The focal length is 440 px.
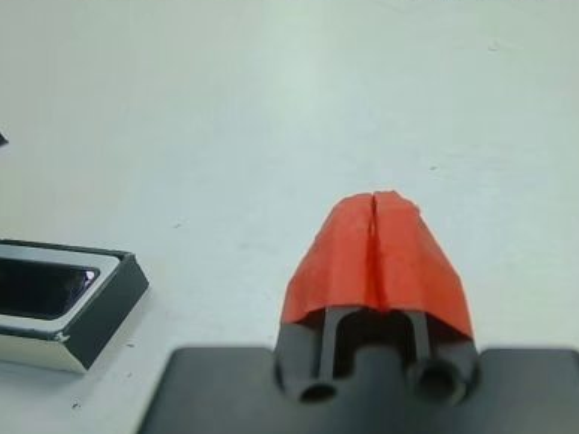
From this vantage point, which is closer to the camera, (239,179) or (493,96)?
(239,179)

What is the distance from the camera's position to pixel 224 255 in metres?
0.228

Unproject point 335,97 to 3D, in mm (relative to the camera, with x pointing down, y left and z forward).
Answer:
(-95, -37, 360)

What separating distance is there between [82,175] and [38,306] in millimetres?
138

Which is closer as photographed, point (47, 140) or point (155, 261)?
point (155, 261)

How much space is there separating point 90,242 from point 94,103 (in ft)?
0.617

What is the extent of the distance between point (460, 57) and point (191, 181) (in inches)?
10.96

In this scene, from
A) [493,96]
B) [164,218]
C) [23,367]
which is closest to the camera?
[23,367]

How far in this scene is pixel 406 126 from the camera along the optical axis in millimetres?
311

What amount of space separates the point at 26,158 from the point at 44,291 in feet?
0.568

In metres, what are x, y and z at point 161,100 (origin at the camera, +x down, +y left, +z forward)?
(-0.093, 0.101, 0.392)

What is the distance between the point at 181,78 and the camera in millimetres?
427

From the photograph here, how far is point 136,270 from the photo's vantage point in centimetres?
21.0

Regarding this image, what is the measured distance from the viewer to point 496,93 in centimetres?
33.7

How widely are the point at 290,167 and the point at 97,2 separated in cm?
56.0

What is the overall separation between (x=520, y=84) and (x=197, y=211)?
27.4 cm

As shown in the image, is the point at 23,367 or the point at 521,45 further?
the point at 521,45

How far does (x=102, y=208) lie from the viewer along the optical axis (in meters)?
0.277

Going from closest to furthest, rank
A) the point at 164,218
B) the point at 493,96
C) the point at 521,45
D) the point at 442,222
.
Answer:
1. the point at 442,222
2. the point at 164,218
3. the point at 493,96
4. the point at 521,45

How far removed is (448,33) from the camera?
0.461 meters

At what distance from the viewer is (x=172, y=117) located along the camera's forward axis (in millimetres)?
365

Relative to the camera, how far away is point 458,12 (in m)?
0.515

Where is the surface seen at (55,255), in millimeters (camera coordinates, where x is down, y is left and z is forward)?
(18, 100, 215)
